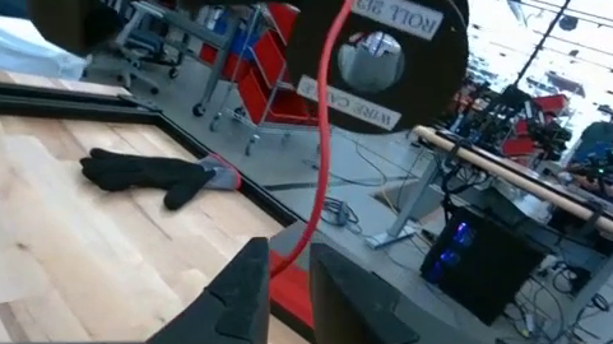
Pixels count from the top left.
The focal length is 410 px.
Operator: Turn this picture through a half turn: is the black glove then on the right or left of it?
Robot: Right.
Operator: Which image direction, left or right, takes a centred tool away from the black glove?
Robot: Right.
